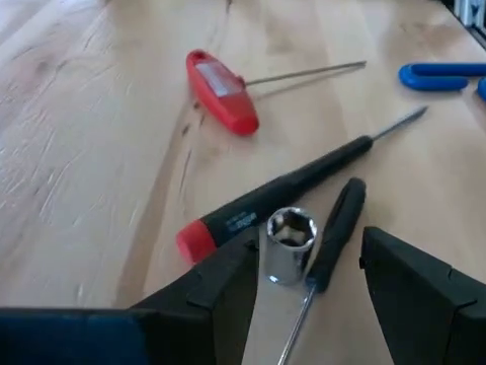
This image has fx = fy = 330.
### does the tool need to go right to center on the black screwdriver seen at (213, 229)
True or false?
False

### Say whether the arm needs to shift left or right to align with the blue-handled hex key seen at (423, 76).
Right

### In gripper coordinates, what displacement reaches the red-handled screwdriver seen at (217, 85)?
Left: 48 mm, up: 45 mm, forward: 90 mm

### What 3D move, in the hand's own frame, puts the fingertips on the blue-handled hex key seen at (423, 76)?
Right: 84 mm, up: 49 mm, forward: 138 mm

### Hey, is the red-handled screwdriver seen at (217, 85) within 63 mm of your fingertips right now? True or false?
False

